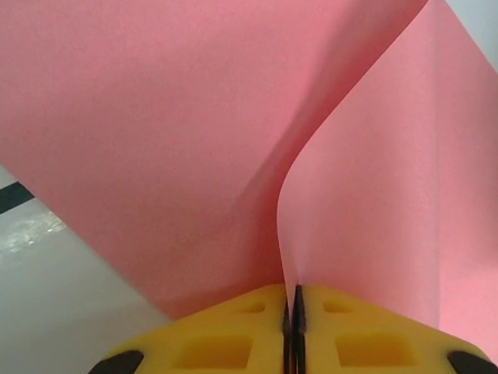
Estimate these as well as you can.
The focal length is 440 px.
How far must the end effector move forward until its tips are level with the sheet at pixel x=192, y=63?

1.8 cm along the approach axis.

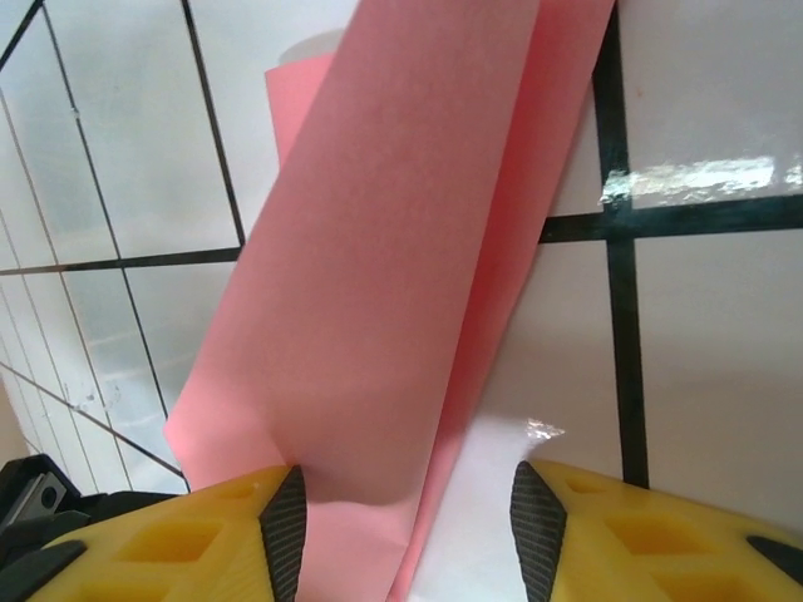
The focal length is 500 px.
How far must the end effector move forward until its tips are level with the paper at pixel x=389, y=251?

0.5 cm along the approach axis.

